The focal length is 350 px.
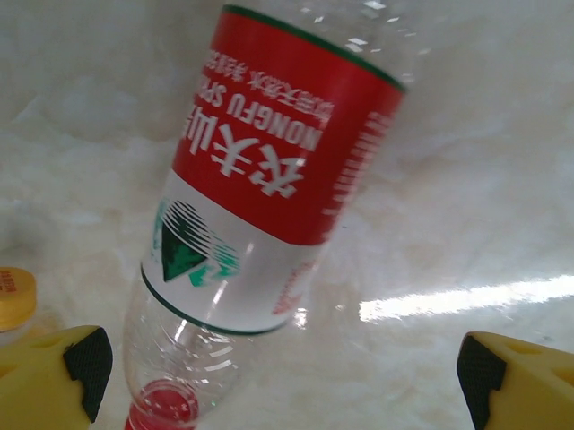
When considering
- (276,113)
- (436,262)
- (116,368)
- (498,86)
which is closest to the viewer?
(276,113)

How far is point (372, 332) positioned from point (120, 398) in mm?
161

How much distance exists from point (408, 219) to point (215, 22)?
118mm

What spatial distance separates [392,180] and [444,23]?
62mm

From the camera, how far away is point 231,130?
9.5cm

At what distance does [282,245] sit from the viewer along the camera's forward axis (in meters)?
0.104

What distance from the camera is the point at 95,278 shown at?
7.68 inches

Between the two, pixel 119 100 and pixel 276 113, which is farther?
pixel 119 100

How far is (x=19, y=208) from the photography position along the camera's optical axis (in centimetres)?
19.2

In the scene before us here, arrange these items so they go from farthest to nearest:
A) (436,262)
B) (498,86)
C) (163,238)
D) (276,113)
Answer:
(436,262), (498,86), (163,238), (276,113)

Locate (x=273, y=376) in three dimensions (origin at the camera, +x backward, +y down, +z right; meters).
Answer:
(-0.190, 0.086, -0.004)

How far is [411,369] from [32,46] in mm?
240

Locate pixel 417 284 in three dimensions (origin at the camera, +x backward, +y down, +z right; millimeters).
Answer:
(-161, 30, 63)

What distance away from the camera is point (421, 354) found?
170 millimetres

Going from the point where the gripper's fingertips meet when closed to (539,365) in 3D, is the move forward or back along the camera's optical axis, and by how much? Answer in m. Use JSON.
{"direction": "back", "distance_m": 0.022}

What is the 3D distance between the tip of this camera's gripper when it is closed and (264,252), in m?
0.027

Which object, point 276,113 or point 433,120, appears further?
point 433,120

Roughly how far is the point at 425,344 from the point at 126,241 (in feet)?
0.523

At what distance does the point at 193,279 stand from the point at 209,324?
0.017m

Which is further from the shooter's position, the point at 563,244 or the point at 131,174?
the point at 131,174

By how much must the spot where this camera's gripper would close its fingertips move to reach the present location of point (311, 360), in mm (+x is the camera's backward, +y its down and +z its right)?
(-89, 40, 15)

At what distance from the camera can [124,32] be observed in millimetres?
155

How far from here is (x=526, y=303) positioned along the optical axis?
154 mm

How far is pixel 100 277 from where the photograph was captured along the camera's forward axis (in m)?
0.194

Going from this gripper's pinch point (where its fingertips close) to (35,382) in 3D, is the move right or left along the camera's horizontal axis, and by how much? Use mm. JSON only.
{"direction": "left", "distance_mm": 48}

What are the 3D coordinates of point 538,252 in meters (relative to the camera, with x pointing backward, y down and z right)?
(-0.147, 0.014, 0.109)

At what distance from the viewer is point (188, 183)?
0.105 m
